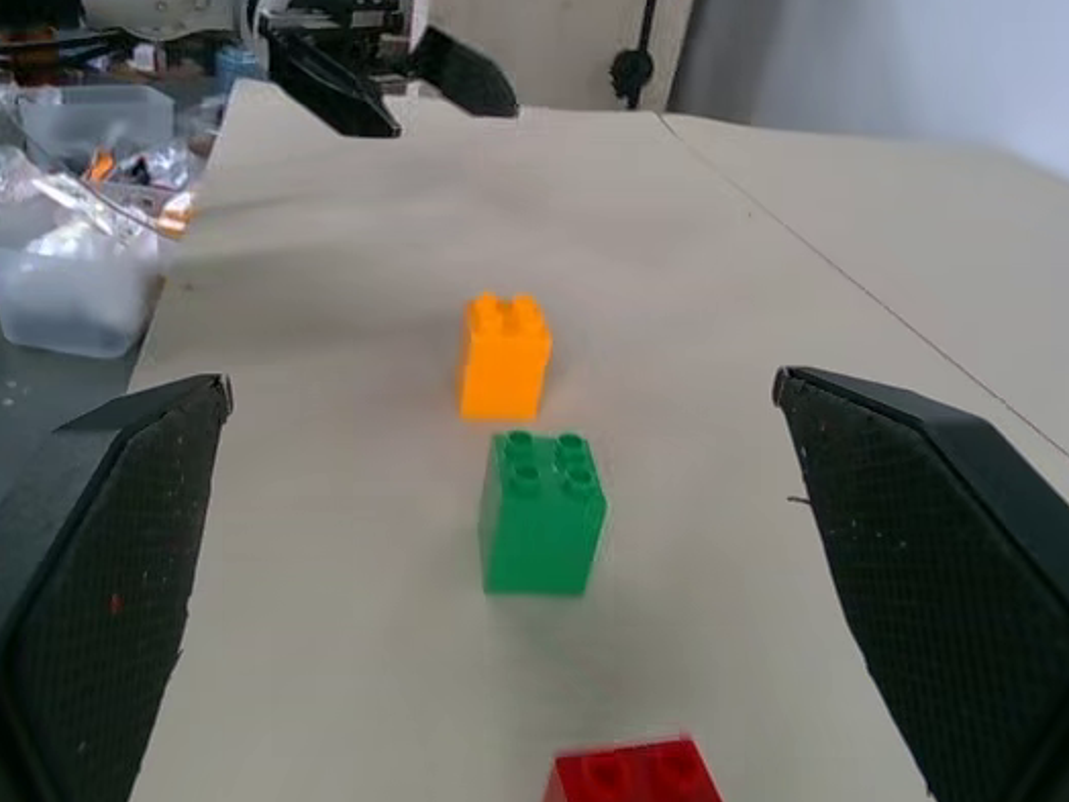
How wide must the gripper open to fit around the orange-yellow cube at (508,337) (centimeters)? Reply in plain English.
The estimated width of the orange-yellow cube at (508,337) is 3.1cm.

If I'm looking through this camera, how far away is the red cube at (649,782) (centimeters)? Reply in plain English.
From where the picture was taken, the red cube at (649,782) is about 15.7cm away.

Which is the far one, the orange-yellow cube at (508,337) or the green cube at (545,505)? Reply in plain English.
Depth comparison of the orange-yellow cube at (508,337) and the green cube at (545,505): the farther is the orange-yellow cube.

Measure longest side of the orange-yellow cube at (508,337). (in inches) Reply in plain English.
The longest visible dimension of the orange-yellow cube at (508,337) is 1.8in.

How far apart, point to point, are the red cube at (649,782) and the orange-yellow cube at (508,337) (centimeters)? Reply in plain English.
The red cube at (649,782) and the orange-yellow cube at (508,337) are 17.1cm apart.

